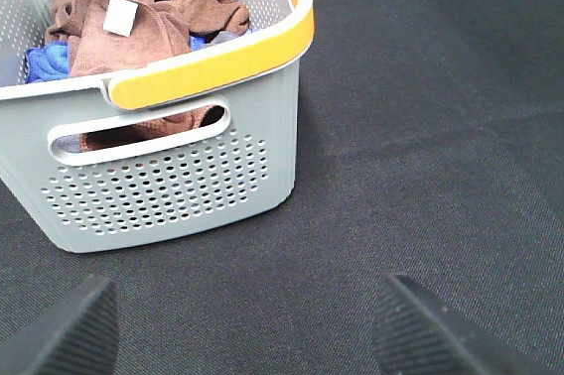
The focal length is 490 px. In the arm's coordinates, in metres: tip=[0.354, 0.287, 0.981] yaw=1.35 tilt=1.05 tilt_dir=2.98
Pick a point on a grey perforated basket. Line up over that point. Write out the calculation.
Grey perforated basket: at (168, 180)
Spot straight below the gripper: below the picture
Offset right in the picture ≈ -0.072 m
Offset up in the picture ≈ 0.185 m
Picture right, in the arm's axes = (cos(yaw), sin(yaw)) = (cos(1.35), sin(1.35)) = (0.219, 0.976)
Picture up, in the arm's axes = (-sin(yaw), cos(yaw)) = (-0.976, 0.219)
Move = offset right × picture right + offset up × picture up = -0.072 × (0.219, 0.976) + 0.185 × (-0.976, 0.219) = (-0.196, -0.030) m
Goal = tip + move = (0.354, 0.287) + (-0.196, -0.030) = (0.158, 0.257) m
Length of the move = √((-0.196)² + (-0.030)²) = 0.198 m
Lined up to begin with (within 0.02 m)? 0.198 ≥ 0.02, so no
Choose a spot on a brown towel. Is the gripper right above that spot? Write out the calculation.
Brown towel: at (151, 25)
Spot straight below the gripper: below the picture
Offset right in the picture ≈ -0.107 m
Offset up in the picture ≈ 0.382 m
Picture right, in the arm's axes = (cos(yaw), sin(yaw)) = (cos(1.35), sin(1.35)) = (0.219, 0.976)
Picture up, in the arm's axes = (-sin(yaw), cos(yaw)) = (-0.976, 0.219)
Move = offset right × picture right + offset up × picture up = -0.107 × (0.219, 0.976) + 0.382 × (-0.976, 0.219) = (-0.396, -0.021) m
Goal = tip + move = (0.354, 0.287) + (-0.396, -0.021) = (-0.042, 0.266) m
Length of the move = √((-0.396)² + (-0.021)²) = 0.397 m
Lined up (within 0.02 m)? 0.397 ≥ 0.02, so no
